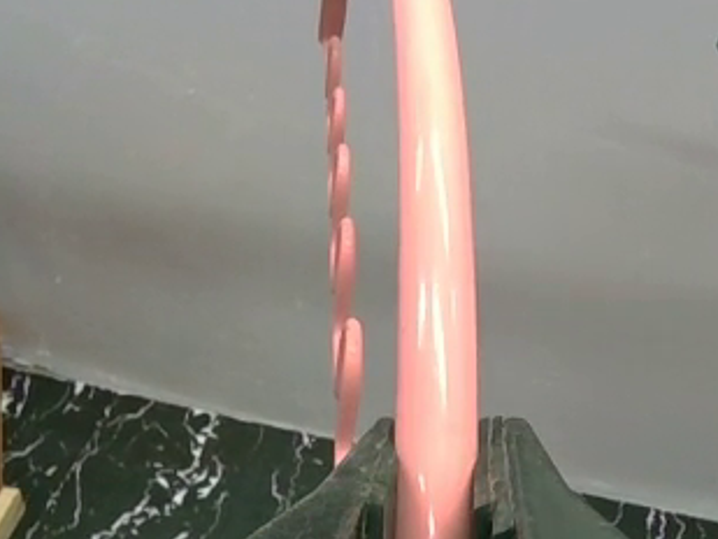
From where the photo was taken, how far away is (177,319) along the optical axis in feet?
2.46

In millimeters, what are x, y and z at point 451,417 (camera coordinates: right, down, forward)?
(13, 20, 121)

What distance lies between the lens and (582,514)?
0.10 m

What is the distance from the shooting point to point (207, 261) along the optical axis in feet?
2.31

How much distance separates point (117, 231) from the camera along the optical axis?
0.71 meters

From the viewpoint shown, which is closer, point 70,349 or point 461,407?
point 461,407

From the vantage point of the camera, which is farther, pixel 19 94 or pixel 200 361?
pixel 200 361

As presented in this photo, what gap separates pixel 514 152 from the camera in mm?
584

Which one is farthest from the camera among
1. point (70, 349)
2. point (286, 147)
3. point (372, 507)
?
point (70, 349)

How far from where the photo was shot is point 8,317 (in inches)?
31.47

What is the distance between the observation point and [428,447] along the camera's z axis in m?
0.12

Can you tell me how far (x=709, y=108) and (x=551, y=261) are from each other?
0.15 metres

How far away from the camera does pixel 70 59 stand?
0.64m

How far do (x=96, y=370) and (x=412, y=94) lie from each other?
0.70 metres

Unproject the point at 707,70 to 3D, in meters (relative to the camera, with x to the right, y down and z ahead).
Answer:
(0.203, -0.116, 0.516)

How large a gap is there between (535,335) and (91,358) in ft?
1.24

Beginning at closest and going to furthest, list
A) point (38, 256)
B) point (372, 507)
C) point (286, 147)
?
1. point (372, 507)
2. point (286, 147)
3. point (38, 256)

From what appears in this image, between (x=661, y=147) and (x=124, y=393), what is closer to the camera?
(x=661, y=147)

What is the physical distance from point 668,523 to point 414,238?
2.177 feet

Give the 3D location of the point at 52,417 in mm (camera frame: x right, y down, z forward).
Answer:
(-243, 120, 769)

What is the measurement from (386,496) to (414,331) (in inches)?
1.15

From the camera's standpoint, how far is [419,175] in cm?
14.3

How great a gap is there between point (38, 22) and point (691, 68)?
0.41 m
